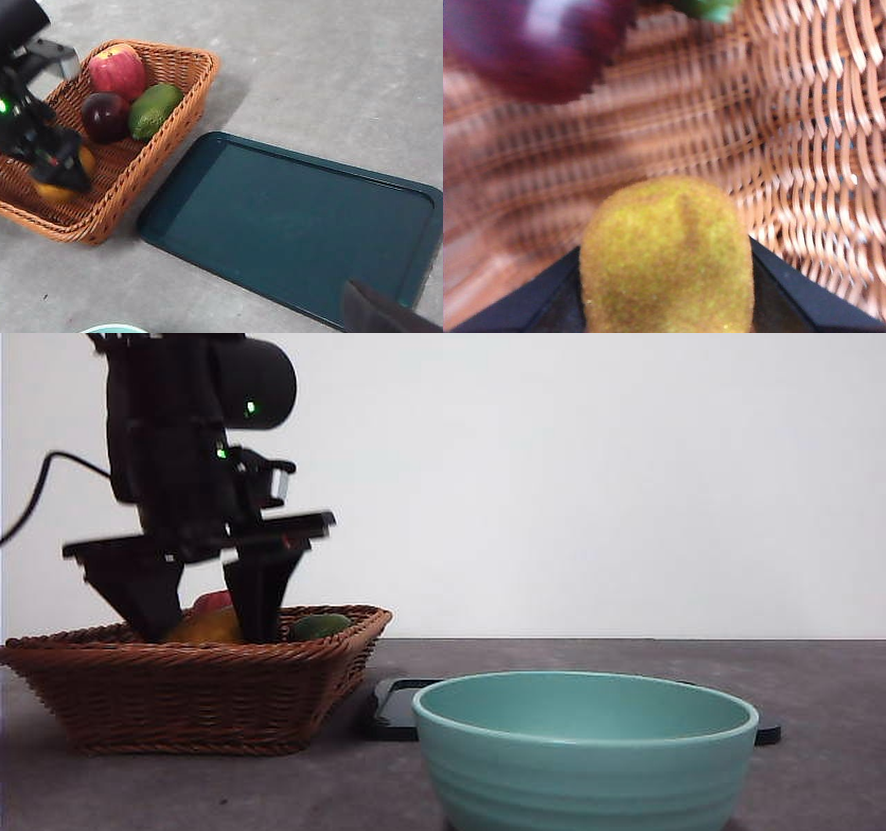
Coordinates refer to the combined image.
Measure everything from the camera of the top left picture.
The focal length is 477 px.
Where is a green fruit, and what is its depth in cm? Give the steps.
Pixel: (155, 109)
Edges: (131, 135), (171, 83)
Apparent span = sqrt((171 - 131)**2 + (135 - 83)**2) = 66 px
Physical span ~ 7.5 cm
Distance = focal length * physical span / apparent span = 477 * 7.5 / 66 = 54.2 cm
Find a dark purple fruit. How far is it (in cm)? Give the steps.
Pixel: (104, 115)
Edges: (105, 93), (105, 143)
Apparent span = 143 - 93 = 50 px
Physical span ~ 5.9 cm
Distance = focal length * physical span / apparent span = 477 * 5.9 / 50 = 56.3 cm
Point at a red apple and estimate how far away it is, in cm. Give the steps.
Pixel: (118, 70)
Edges: (93, 87), (143, 62)
Apparent span = sqrt((143 - 93)**2 + (87 - 62)**2) = 56 px
Physical span ~ 7.0 cm
Distance = focal length * physical span / apparent span = 477 * 7.0 / 56 = 59.6 cm
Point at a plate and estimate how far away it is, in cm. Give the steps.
Pixel: (296, 225)
Edges: (171, 173), (426, 275)
Apparent span = sqrt((426 - 171)**2 + (275 - 173)**2) = 275 px
Physical span ~ 26.7 cm
Distance = focal length * physical span / apparent span = 477 * 26.7 / 275 = 46.3 cm
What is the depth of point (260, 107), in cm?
57.6
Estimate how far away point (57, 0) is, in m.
0.914
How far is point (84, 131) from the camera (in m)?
0.616
